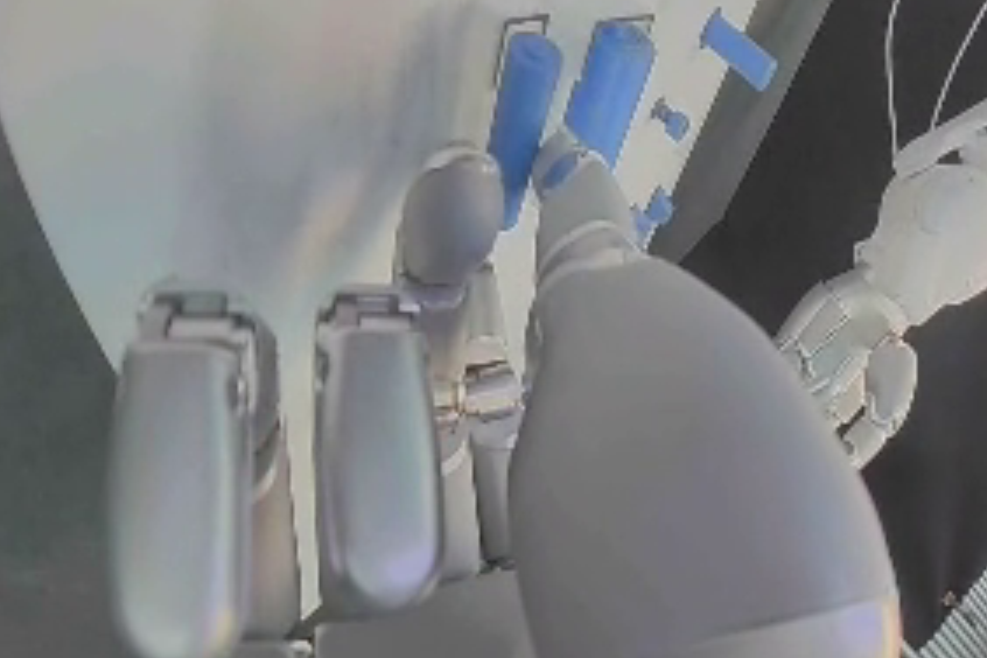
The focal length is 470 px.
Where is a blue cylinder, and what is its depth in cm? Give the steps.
Position in the image: (607, 96)
Edges: (579, 79), (639, 101)
Span in the image = √((639 - 579)² + (101 - 79)²) = 64 px
True span ≈ 2.2 cm
Distance = focal length × true span / span in the image = 470 × 2.2 / 64 = 16.2 cm
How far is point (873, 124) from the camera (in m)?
0.61
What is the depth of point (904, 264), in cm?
31.6
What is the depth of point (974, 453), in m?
0.74
